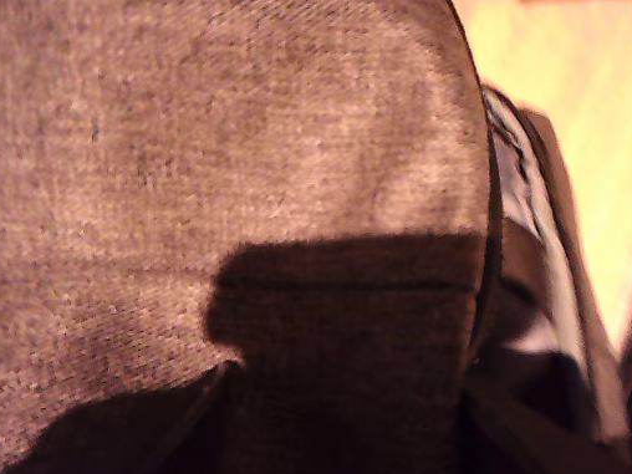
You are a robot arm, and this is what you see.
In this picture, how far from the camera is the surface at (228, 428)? 4.5 in.
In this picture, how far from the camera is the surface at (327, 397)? 4.6 in.
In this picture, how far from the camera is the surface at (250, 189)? 4.9 in.
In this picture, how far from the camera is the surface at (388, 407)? 4.5 in.
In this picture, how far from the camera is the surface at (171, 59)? 5.1 in.
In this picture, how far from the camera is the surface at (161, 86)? 5.0 in.
